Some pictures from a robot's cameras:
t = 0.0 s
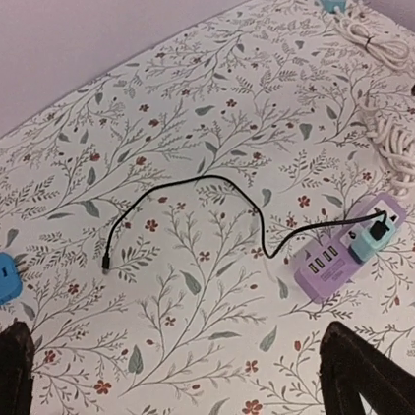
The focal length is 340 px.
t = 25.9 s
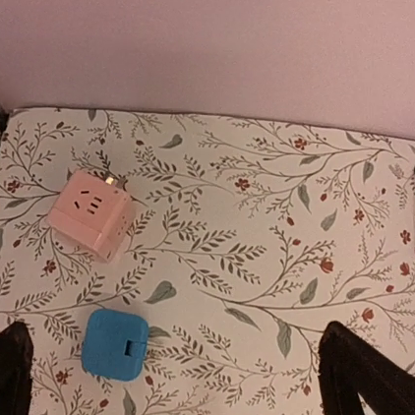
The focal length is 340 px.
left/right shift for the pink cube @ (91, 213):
left: 7.2 cm
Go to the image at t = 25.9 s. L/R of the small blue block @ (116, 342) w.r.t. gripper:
left
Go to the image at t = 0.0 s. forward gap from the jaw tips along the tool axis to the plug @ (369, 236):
17.8 cm
